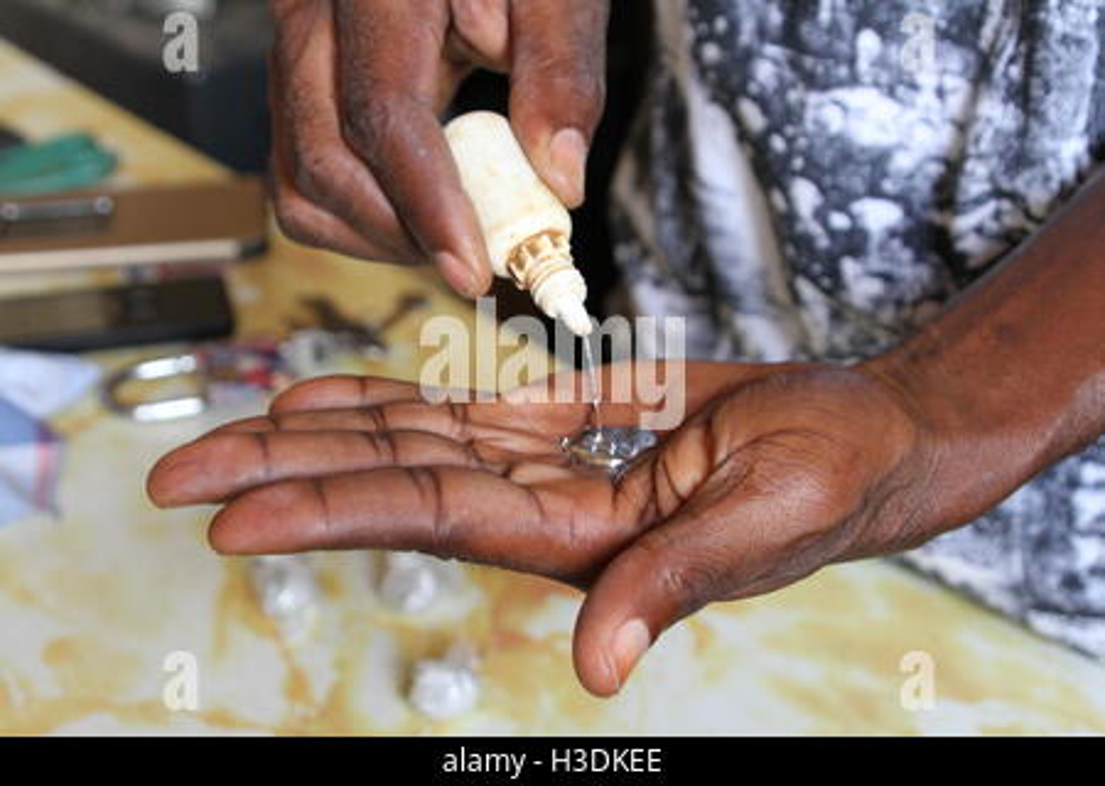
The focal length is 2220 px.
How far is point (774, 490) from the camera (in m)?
0.479
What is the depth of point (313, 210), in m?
0.611
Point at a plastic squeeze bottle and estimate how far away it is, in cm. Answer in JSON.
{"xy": [519, 217], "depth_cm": 53.6}
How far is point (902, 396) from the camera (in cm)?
51.9
